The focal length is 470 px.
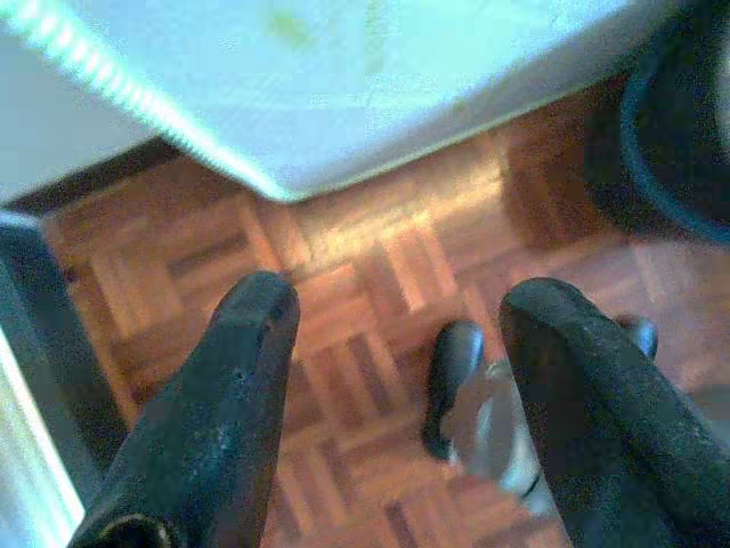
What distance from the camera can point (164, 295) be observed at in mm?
655

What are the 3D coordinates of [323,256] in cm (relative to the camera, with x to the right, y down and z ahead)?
(-5.9, -2.3, 64.4)

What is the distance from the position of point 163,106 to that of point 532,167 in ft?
1.69

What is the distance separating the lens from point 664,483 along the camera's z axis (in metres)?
0.06

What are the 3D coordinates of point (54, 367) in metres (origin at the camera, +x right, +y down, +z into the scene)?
(-0.401, 0.122, 0.590)

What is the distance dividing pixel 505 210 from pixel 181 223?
454 mm

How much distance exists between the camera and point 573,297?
87 mm

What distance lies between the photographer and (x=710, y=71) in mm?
364

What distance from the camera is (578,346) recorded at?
0.07 metres

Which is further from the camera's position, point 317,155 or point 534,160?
point 534,160

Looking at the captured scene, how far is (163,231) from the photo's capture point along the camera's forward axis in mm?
650

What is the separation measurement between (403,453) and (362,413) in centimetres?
8.2

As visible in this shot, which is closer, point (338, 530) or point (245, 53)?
point (245, 53)

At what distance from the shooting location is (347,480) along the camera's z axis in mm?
654

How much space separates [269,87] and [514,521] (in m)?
0.66

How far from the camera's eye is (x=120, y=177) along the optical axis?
24.82 inches

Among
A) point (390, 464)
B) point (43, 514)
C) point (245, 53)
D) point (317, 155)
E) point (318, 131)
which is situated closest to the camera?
point (245, 53)

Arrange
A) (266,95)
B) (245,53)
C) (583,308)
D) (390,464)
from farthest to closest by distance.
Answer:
(390,464)
(266,95)
(245,53)
(583,308)

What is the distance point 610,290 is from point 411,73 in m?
0.47

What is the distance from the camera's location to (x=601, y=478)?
0.06m

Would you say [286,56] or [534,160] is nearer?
[286,56]

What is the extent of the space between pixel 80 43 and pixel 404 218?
490 millimetres

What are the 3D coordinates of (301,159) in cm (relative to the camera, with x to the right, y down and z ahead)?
(-6.0, -10.7, 43.3)
